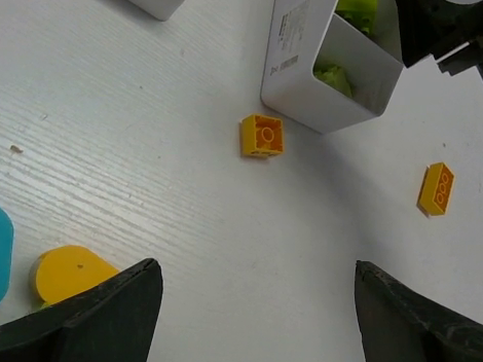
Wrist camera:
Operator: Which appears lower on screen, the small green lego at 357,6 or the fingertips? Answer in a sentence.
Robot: In the photo, the fingertips appear lower than the small green lego at 357,6.
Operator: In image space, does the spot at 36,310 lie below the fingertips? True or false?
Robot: True.
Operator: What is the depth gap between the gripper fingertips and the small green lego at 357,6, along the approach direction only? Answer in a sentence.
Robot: Projected onto the approach axis, the distance from the fingertips to the small green lego at 357,6 comes to 29.2 centimeters.
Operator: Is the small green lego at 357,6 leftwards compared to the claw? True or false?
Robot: false
